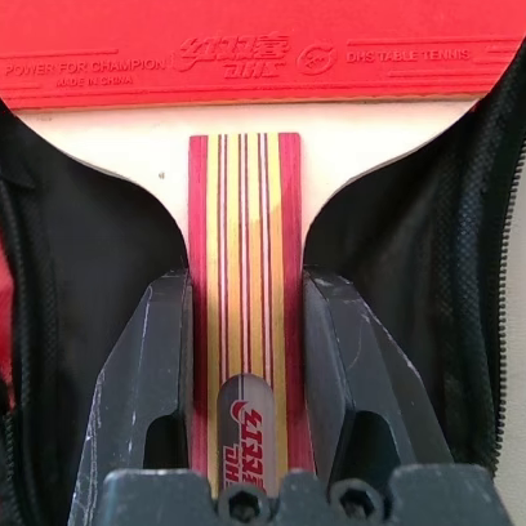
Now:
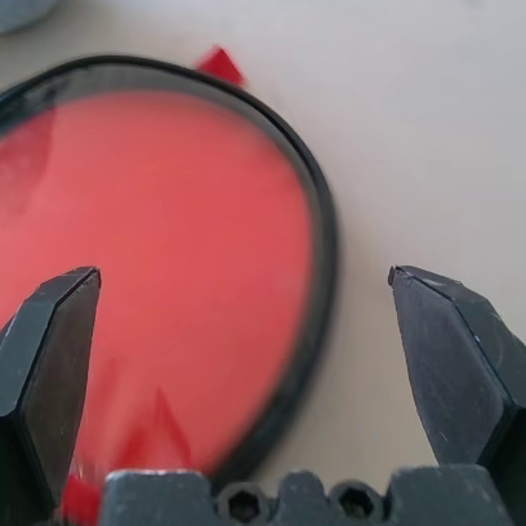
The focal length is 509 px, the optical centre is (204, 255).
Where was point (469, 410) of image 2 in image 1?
on the gripper
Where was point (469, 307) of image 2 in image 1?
on the gripper
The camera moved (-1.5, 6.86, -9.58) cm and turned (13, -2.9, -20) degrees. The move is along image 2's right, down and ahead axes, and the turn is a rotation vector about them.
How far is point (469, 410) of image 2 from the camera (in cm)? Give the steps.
Same point in image 1: it moves with the camera, so can't triangulate
Depth ≈ 8.4 cm
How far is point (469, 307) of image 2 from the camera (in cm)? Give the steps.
Same point in image 1: it moves with the camera, so can't triangulate
Depth ≈ 9.3 cm
